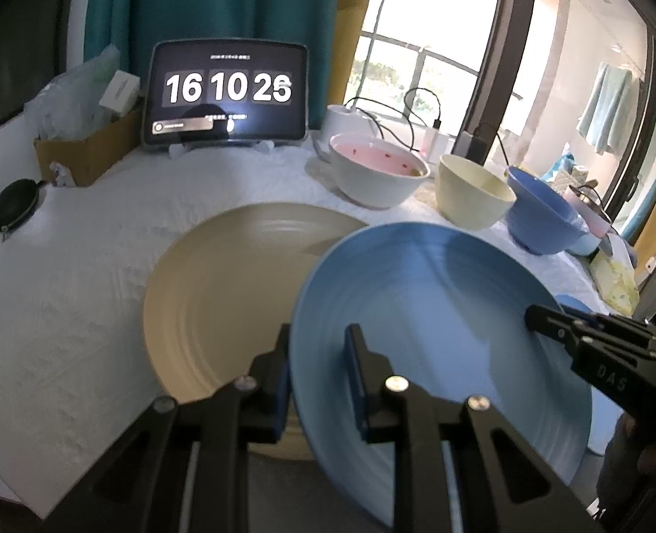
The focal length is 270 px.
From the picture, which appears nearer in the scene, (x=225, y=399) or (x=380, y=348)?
(x=225, y=399)

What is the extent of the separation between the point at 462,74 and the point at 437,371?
2290 millimetres

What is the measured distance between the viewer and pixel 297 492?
10.1 cm

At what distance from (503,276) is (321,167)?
269 millimetres

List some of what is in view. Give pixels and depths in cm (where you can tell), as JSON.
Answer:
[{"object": "beige plate", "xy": [227, 289], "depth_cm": 17.9}, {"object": "cardboard box", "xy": [81, 152]}, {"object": "large blue plate", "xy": [444, 325], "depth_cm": 15.1}, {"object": "white cloth", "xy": [55, 289]}, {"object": "tablet clock", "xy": [227, 100], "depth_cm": 31.7}]

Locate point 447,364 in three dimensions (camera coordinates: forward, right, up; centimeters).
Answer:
(13.3, 6.7, -5.4)

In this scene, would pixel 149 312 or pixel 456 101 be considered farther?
pixel 456 101

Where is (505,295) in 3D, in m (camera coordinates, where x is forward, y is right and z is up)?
(0.167, 0.130, -0.021)

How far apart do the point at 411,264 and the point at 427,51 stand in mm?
2084

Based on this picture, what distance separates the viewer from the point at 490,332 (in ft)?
0.49

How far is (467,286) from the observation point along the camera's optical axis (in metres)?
0.17

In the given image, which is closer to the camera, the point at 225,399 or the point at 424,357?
the point at 225,399

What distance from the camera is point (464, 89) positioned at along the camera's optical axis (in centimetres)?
161.6

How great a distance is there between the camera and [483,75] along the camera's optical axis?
1.446ft

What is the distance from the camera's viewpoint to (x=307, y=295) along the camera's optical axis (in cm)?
12.1

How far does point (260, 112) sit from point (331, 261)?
31.5 centimetres

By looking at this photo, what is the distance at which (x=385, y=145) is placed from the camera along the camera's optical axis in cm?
33.1

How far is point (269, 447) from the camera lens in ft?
0.32
